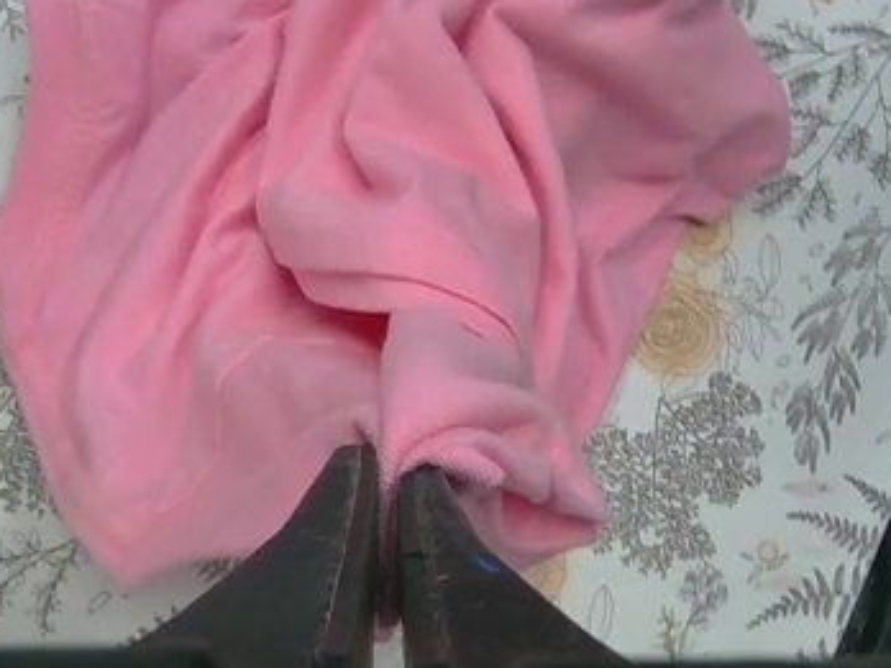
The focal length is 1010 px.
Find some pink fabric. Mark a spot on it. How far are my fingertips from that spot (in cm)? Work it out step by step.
Where the fingertips would meet: pixel (387, 476), depth ≈ 14.9 cm
Pink fabric: pixel (385, 116), depth ≈ 30.2 cm
Forward = object depth - fingertip depth = 30.2 - 14.9 = 15.3 cm
Right of the fingertips ≈ -0.2 cm
Down from the fingertips ≈ -9.0 cm
Straight-line distance = √(forward² + right² + down²) = √(15.3² + (-0.2)² + (-9.0)²) = 17.8 cm
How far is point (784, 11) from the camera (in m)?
0.405
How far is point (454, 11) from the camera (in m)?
0.305
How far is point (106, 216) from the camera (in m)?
0.332
